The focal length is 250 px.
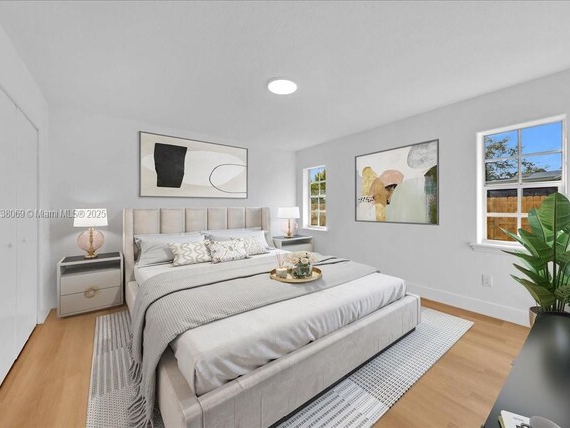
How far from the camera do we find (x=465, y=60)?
6.78ft

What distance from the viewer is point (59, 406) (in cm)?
169

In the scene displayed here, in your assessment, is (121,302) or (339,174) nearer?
(121,302)

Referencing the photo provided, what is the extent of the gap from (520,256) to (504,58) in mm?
1701

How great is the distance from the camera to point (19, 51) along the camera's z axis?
2097 millimetres

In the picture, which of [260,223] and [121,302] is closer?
[121,302]

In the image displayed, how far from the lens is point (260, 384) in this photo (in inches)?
53.3

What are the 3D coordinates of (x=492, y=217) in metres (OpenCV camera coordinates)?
(2.42, 0.03, 2.79)

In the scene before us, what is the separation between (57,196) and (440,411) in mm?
4299

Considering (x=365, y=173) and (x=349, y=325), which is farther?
(x=365, y=173)

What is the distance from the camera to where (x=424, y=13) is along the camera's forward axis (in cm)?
158

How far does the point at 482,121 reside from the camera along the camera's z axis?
2.72 meters

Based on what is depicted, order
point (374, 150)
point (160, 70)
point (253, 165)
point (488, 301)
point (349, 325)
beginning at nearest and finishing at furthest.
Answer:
point (349, 325) → point (160, 70) → point (488, 301) → point (374, 150) → point (253, 165)

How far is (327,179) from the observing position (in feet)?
15.4

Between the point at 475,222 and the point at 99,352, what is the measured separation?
13.1 feet

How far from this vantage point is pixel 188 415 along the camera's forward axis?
1.15 metres

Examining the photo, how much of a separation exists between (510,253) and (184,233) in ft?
12.7

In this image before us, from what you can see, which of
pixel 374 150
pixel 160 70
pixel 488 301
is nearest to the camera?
pixel 160 70

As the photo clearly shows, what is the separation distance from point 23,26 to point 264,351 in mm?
2673

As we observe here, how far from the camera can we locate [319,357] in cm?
160

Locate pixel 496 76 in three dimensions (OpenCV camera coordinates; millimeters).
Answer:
(2044, -1325, 2312)

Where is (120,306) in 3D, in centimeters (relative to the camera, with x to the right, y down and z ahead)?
(-204, 115, 328)

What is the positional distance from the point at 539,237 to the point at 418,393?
1.63 meters
